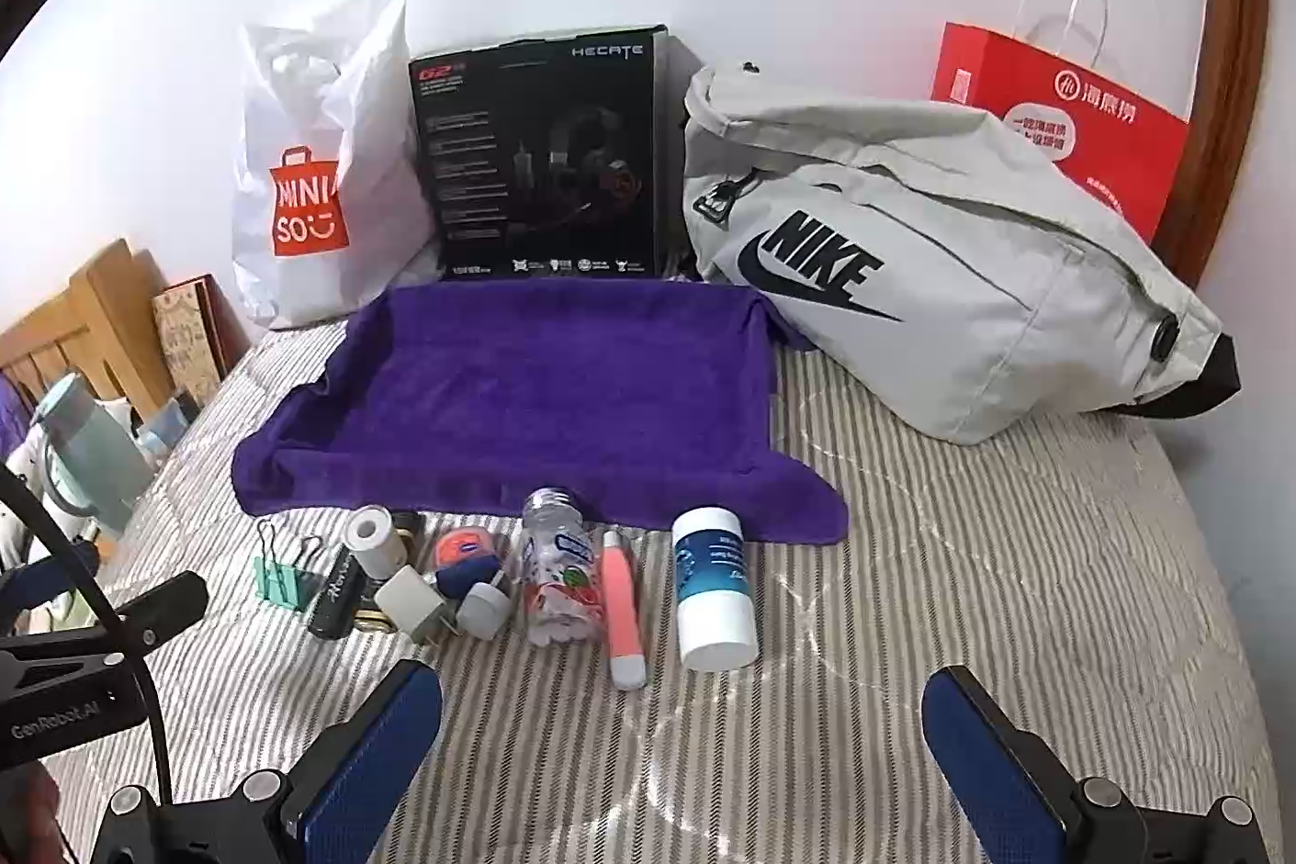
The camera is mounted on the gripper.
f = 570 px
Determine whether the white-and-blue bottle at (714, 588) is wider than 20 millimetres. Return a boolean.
true
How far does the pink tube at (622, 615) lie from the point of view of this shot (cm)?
about 26.8 centimetres
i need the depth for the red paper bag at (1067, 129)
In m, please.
about 0.303 metres
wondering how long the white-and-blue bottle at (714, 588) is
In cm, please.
about 8.1 centimetres
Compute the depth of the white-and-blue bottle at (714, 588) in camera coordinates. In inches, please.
about 10.0 inches
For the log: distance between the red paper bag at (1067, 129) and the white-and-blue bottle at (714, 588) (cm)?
about 45.9 centimetres
